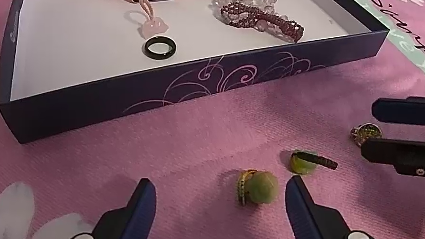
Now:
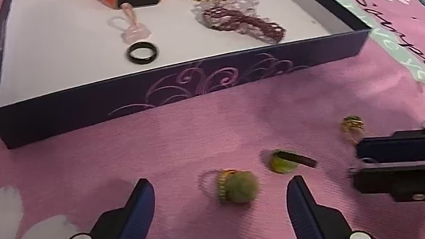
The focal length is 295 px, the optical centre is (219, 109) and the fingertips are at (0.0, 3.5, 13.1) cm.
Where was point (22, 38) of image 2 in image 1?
[35, 31]
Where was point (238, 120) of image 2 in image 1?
[257, 119]
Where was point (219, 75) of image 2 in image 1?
[239, 72]
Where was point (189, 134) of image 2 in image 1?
[208, 132]
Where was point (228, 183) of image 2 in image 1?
[247, 183]
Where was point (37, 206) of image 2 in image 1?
[50, 203]
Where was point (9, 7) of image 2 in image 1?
out of view
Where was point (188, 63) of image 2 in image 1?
[208, 60]
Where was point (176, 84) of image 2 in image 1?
[195, 80]
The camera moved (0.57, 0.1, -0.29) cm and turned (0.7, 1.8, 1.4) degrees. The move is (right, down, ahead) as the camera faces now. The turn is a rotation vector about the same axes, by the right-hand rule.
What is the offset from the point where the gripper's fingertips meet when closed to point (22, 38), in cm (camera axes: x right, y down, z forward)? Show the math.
Match in image 1: (35, 31)
Lens distortion: too large to triangulate
Depth by eye ≈ 19.7 cm
Right of the camera ≈ -16.2 cm
Down from the camera ≈ -5.8 cm
From the fingertips = (right, down, depth) - fingertips = (-16.2, -5.8, 19.7) - (0.0, 3.5, 13.1) = (-16.2, -9.3, 6.6) cm
Between the fingers? no
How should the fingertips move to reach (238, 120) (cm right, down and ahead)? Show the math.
Match in image 1: (257, 119)
Lens distortion: small
With the camera's turn undone = (257, 119) rotated by (-0.7, -1.8, -1.4) degrees = (248, 122)
Disparity in x = 248 - 238 = 10 px
Pixels from centre = 248 - 219 = 29 px
Depth = (focal length × move right - pixels from centre × move ahead) / disparity = (295 × 0.57 - 29 × (-0.29)) / 10 = (168.15 - (-8.41)) / 10 = 176.56 / 10 = 17.7 cm
Right of the camera = (x - centre x) × depth / focal length = (238 - 219) × 17.7 / 295 = 1.1 cm
Down from the camera = (y - centre y) × depth / focal length = (120 - 109) × 17.7 / 295 = 0.7 cm
From the fingertips = (right, down, depth) - fingertips = (1.1, 0.7, 17.7) - (0.0, 3.5, 13.1) = (1.1, -2.8, 4.6) cm
Between the fingers? no
